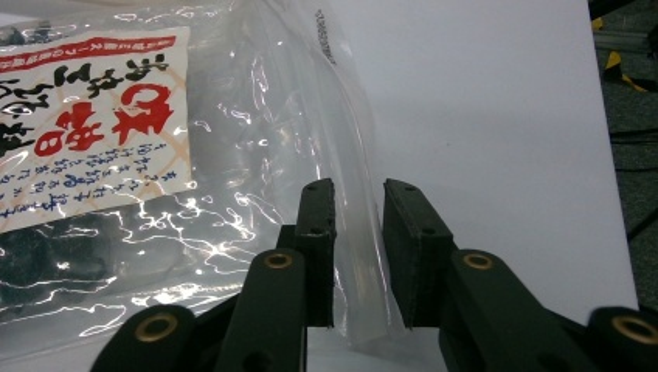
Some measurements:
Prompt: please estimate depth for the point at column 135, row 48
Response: 15.0 cm

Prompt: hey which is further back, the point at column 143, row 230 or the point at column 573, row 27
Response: the point at column 573, row 27

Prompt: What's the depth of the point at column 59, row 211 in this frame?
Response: 10.8 cm

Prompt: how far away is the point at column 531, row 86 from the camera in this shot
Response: 15.1 cm

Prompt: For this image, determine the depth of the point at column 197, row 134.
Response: 13.9 cm

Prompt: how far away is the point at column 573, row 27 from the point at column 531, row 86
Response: 5.0 cm

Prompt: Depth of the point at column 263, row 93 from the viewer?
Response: 15.6 cm

